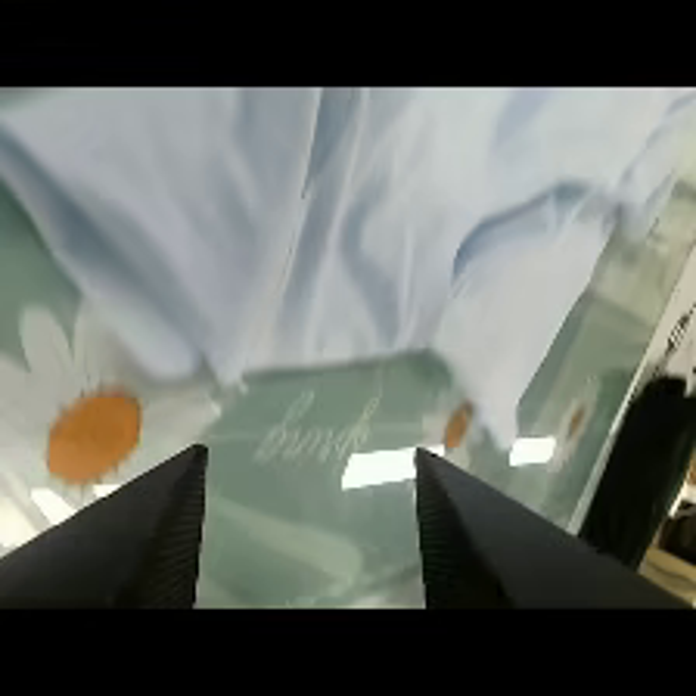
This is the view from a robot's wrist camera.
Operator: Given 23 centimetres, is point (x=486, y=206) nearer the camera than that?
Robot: no
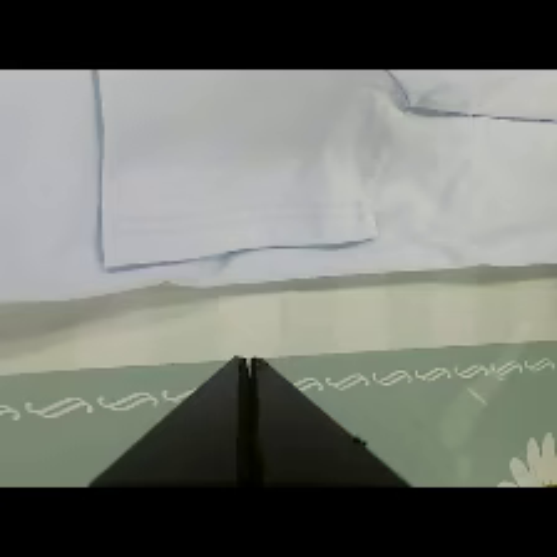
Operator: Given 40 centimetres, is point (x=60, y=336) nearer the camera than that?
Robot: yes
